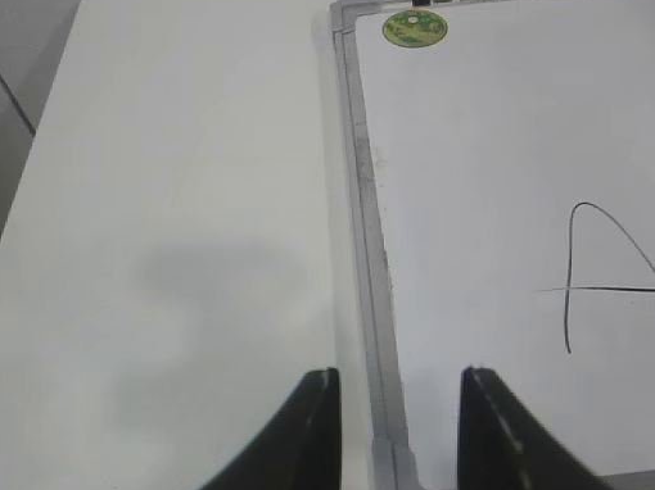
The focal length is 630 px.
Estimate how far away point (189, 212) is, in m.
0.464
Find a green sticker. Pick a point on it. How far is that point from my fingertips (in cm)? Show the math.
Where the fingertips would meet: pixel (402, 434), depth: about 12.0 cm
Green sticker: pixel (418, 26), depth: about 60.4 cm
Forward = object depth - fingertip depth = 60.4 - 12.0 = 48.4 cm
Right of the fingertips: about 2.6 cm
Down from the fingertips: about -24.7 cm
Distance = sqrt(forward^2 + right^2 + down^2) = sqrt(48.4^2 + 2.6^2 + (-24.7)^2) = 54.4 cm
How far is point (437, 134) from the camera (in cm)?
51.1
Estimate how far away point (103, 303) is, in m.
0.415
